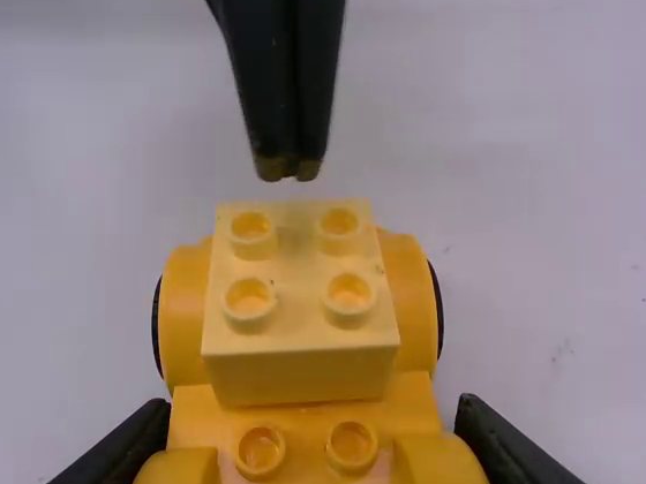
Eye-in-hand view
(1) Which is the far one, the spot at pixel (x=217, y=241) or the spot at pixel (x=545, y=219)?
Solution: The spot at pixel (x=545, y=219)
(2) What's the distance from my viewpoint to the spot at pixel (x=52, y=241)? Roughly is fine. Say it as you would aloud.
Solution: Fourteen centimetres
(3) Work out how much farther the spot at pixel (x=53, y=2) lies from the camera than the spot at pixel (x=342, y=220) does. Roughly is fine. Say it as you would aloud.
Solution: Eighteen centimetres
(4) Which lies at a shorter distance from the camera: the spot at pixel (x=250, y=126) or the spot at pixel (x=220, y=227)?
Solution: The spot at pixel (x=250, y=126)
